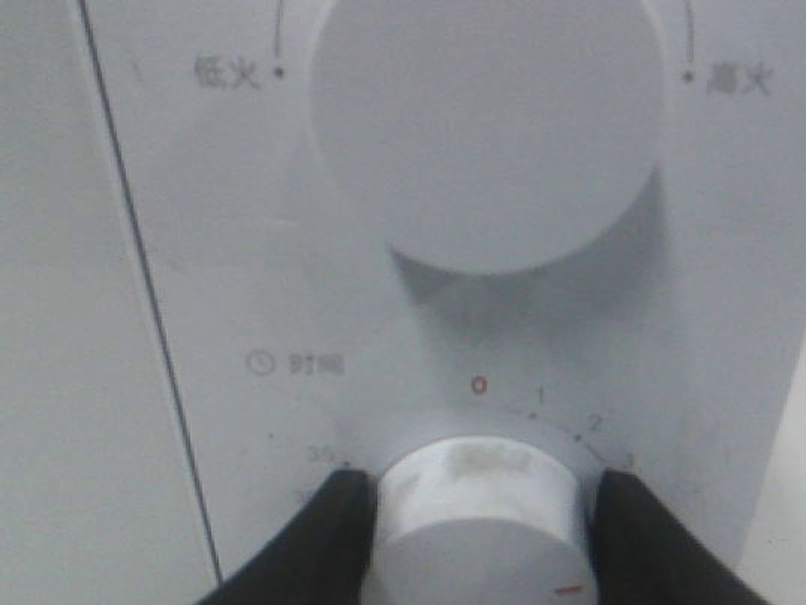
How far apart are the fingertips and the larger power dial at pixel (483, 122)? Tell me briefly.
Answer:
Estimated at 69 millimetres.
